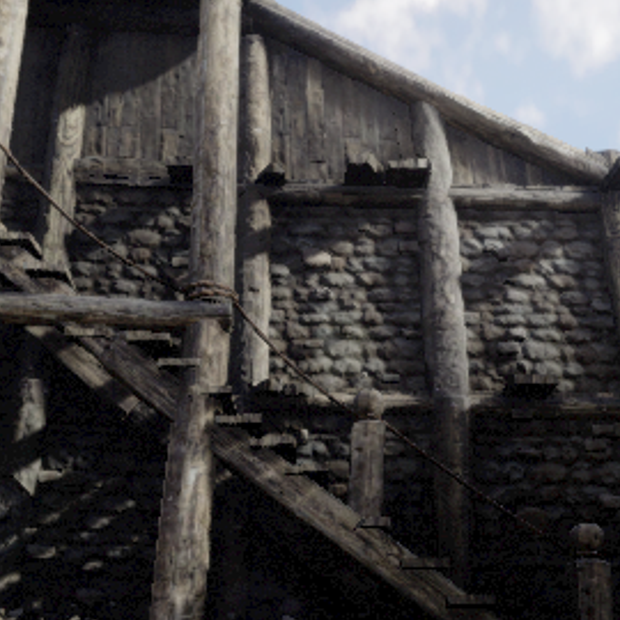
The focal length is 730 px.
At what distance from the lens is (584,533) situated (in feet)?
19.4

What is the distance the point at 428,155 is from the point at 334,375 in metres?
3.31

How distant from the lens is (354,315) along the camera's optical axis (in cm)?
930

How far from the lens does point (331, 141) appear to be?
1052cm

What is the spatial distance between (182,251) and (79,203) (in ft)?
5.01

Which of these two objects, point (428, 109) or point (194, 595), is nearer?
point (194, 595)

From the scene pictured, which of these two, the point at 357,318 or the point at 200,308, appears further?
the point at 357,318

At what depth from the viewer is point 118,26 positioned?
36.6 feet

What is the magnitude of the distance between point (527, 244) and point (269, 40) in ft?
15.1

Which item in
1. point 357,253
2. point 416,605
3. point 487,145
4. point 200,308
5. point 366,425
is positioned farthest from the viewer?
point 487,145

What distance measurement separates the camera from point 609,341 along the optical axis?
9182mm

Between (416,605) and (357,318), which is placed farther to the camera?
(357,318)

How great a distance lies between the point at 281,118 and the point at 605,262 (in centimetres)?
468

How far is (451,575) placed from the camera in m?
7.63

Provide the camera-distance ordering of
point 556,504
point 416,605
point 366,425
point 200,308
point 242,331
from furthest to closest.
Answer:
point 242,331 → point 556,504 → point 200,308 → point 366,425 → point 416,605

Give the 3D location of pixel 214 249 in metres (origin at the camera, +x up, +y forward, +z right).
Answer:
(0.50, 7.06, -0.88)

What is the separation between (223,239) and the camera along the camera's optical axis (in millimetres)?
7134

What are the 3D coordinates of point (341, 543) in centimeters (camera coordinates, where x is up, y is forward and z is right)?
(-194, 582, 26)

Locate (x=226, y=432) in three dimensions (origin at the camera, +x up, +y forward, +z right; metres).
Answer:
(-1.09, 6.28, -0.72)

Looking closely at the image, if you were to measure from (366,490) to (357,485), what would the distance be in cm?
9

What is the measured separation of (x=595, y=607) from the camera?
5.64 meters

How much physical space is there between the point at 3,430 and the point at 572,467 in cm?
664

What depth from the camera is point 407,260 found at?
969 cm
